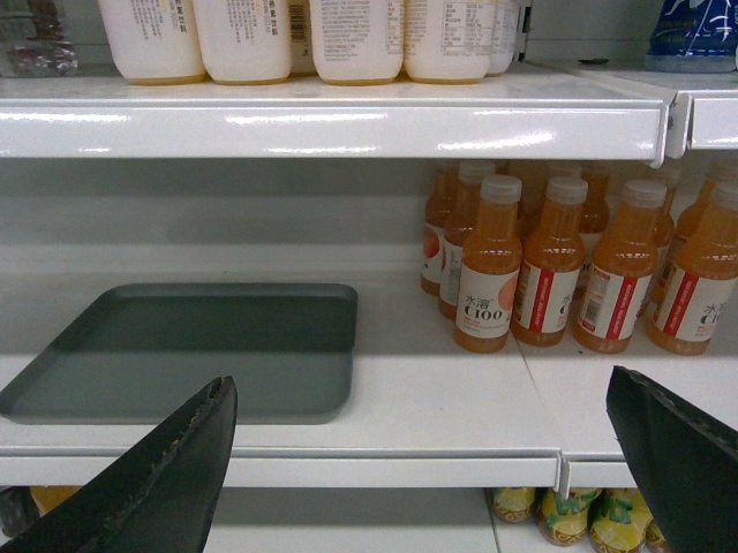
A string stretched from the surface at (232, 21) to the surface at (717, 210) would measure 19 inches.
The surface at (717, 210) sits 18 inches from the camera.
Of the surface at (514, 282) and the surface at (232, 21), nearest the camera position is the surface at (232, 21).
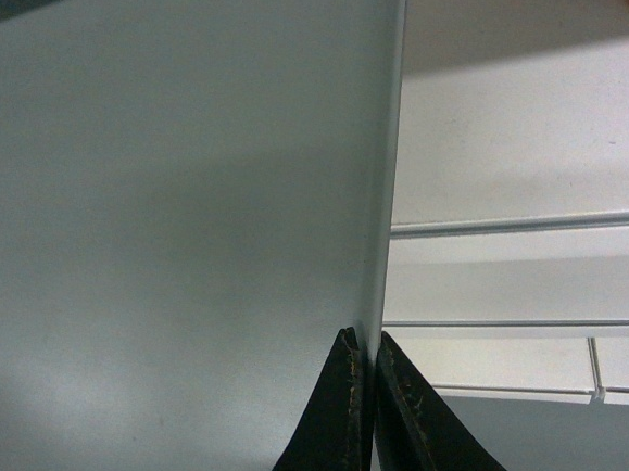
A string stretched from the surface at (388, 355) to the surface at (152, 212) would measure 3 inches.
The surface at (469, 117) sits 12 inches from the camera.
Of the surface at (507, 382) and the surface at (388, 355), nearest the camera position is the surface at (388, 355).
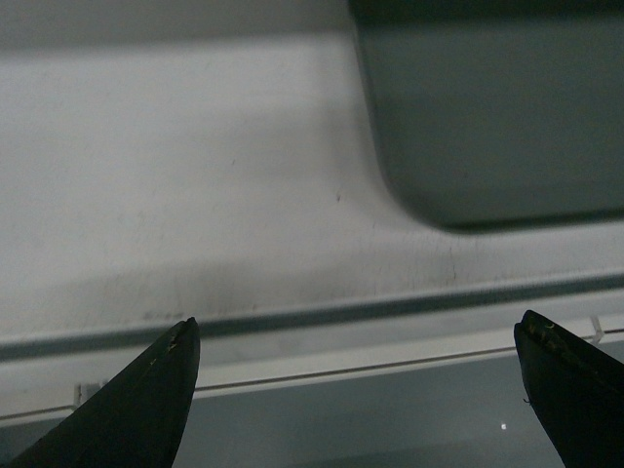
A string stretched from the surface at (215, 221) to the surface at (36, 338) would measure 3 inches.
The surface at (5, 96) sits 6 inches from the camera.
Of the surface at (543, 87) and the surface at (215, 221), nearest the camera position is the surface at (215, 221).
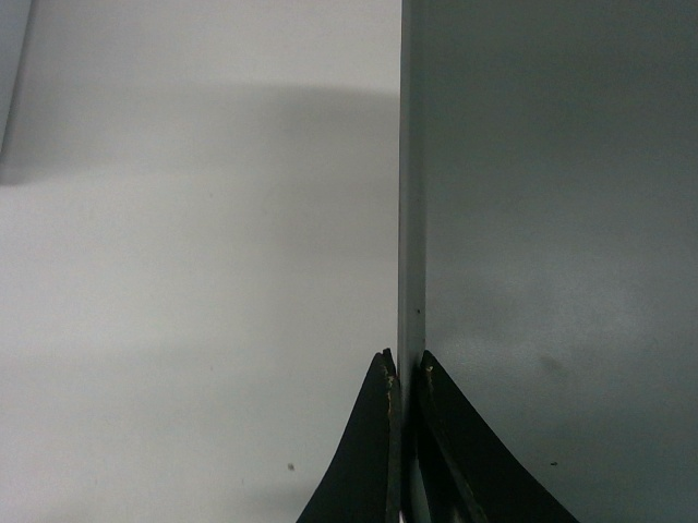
A string stretched from the surface at (558, 137) to the surface at (124, 303) would measure 9 inches.
The surface at (124, 303) sits 9 inches from the camera.
